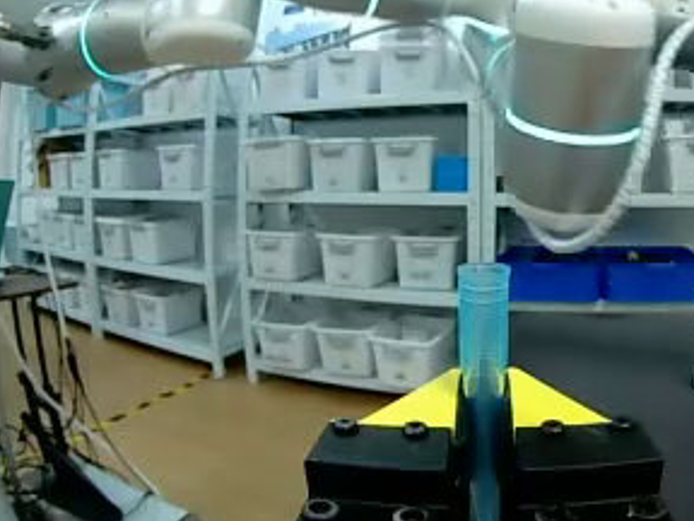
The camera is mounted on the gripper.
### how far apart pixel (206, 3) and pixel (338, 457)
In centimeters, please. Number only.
55.4

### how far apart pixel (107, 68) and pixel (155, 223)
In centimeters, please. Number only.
234.7

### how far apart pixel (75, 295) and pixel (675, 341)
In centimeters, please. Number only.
367.1

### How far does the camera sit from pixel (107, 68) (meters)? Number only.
0.614

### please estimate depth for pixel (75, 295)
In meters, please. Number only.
3.330

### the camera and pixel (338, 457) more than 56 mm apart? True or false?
True

